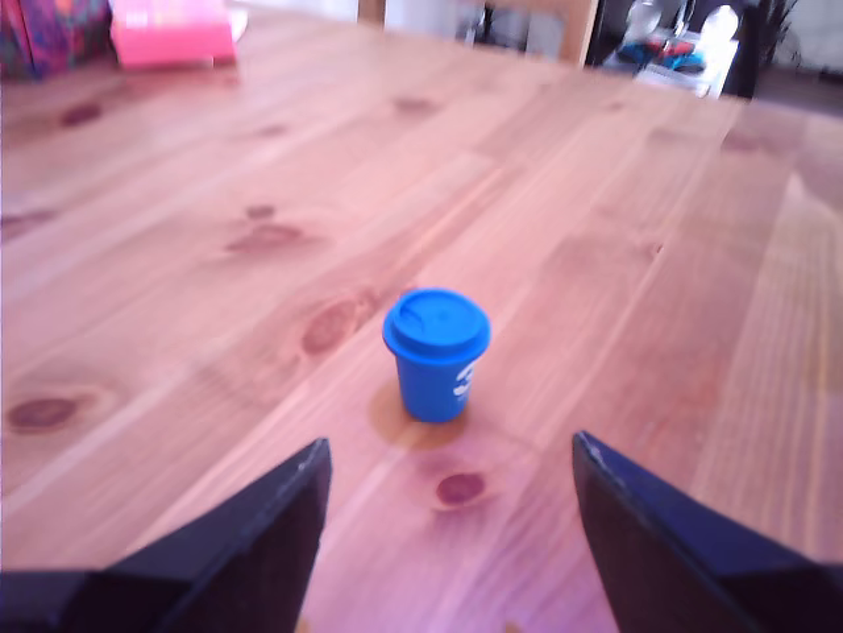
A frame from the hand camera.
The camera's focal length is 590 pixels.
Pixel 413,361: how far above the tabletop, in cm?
3.6 centimetres

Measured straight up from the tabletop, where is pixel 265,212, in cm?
0.0 centimetres

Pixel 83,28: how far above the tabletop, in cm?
2.7 centimetres

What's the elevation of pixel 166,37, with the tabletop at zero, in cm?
2.3 centimetres

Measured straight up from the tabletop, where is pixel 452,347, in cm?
4.0 centimetres

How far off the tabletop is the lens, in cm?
16.9 centimetres

